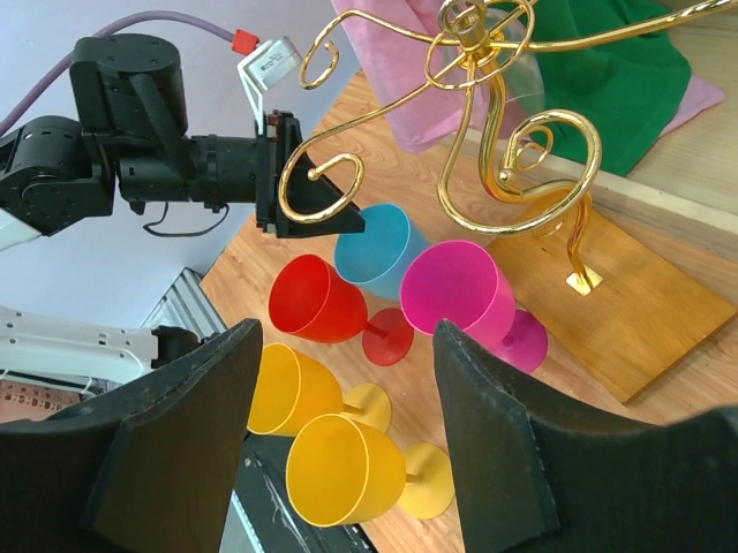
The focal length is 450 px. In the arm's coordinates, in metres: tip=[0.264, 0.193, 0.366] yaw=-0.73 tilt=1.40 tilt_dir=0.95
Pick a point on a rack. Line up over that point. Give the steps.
Rack: pixel (494, 113)
Going straight down, the gripper lands at: (560, 450)
Error right in the picture ≈ 0.047 m, ignoring height (the point only appears left of the landing spot because of the viewpoint)
Error up in the picture ≈ 0.149 m
Picture right, in the arm's axes = (cos(yaw), sin(yaw)) = (cos(-0.73), sin(-0.73)) = (0.745, -0.667)
Picture up, in the arm's axes = (-sin(yaw), cos(yaw)) = (0.667, 0.745)
Move = error right × picture right + error up × picture up = 0.047 × (0.745, -0.667) + 0.149 × (0.667, 0.745) = (0.134, 0.080) m
Goal = tip + move = (0.264, 0.193) + (0.134, 0.080) = (0.398, 0.273) m
Length of the move = √(0.134² + 0.080²) = 0.156 m
Lined up before the move (within 0.02 m)? 0.156 ≥ 0.02, so no
